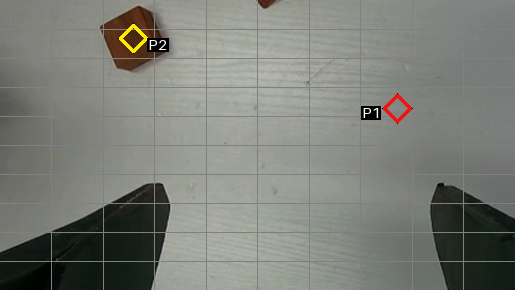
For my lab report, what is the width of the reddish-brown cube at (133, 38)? About 0.032 m
